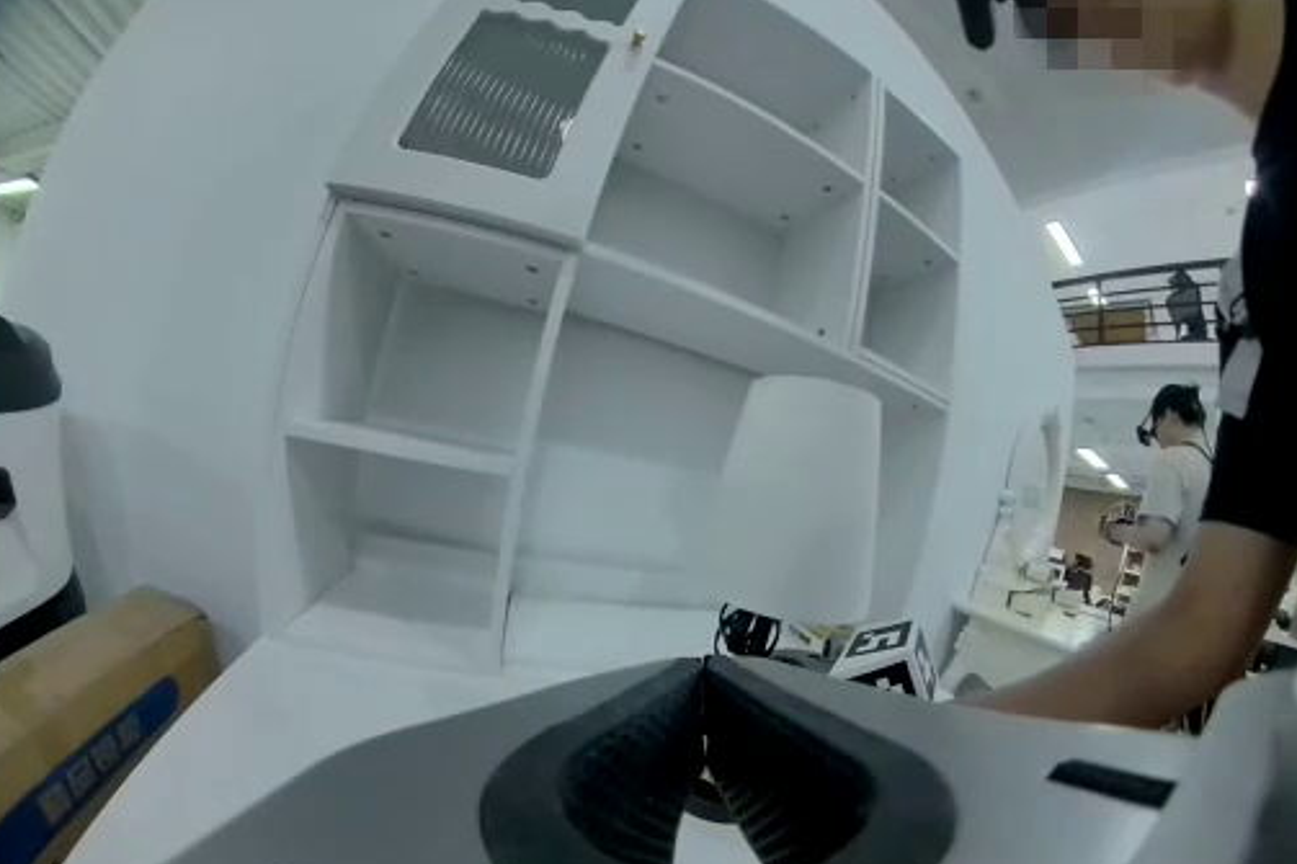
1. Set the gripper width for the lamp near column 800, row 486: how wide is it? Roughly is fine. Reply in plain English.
For the lamp near column 800, row 486, the width is 128 mm.
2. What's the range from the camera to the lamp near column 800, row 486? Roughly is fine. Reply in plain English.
The camera depth at the lamp near column 800, row 486 is 274 mm.
